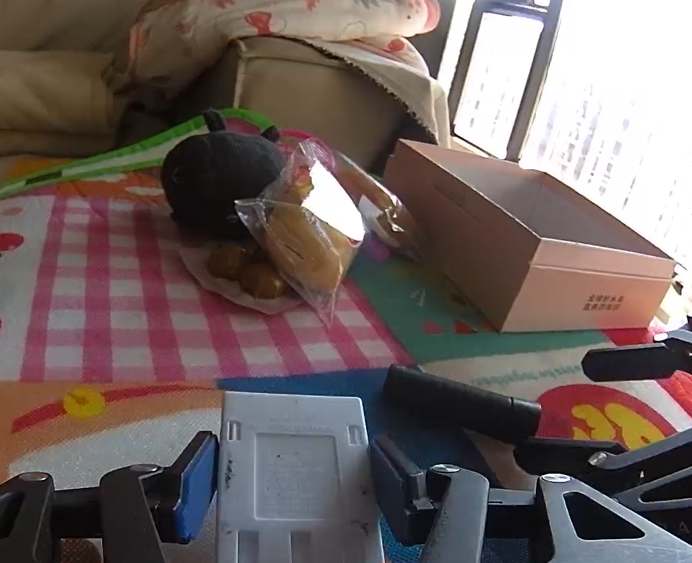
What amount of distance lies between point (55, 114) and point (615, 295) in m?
0.64

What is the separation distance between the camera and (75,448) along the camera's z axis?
0.16 metres

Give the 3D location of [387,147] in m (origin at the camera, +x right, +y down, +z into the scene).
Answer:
(0.049, -0.155, 0.570)

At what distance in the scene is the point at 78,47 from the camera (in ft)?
2.80

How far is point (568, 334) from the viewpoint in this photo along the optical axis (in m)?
0.34

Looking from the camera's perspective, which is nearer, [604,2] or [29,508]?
[29,508]

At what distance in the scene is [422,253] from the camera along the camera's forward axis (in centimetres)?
37.3

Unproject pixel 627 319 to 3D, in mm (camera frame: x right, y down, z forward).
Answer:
(238, 27, 379)

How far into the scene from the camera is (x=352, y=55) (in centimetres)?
52.2

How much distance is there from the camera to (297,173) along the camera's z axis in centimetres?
29.7

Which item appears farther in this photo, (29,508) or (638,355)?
(638,355)

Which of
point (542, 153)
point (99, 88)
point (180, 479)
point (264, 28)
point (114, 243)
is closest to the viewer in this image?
point (180, 479)

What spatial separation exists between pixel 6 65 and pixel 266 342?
0.63 meters

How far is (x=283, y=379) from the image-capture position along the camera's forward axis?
0.749ft

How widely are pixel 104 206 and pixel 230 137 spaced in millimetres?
107

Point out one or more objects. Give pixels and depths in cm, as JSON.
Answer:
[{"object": "colourful play mat", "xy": [128, 310], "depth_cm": 23.8}, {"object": "floral blanket", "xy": [283, 5], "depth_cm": 53.4}, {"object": "cylinder", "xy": [460, 405], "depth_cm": 21.9}, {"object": "white plastic block", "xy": [301, 486], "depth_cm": 12.8}]

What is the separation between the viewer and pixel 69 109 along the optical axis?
54.9cm

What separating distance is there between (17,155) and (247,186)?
46.2cm
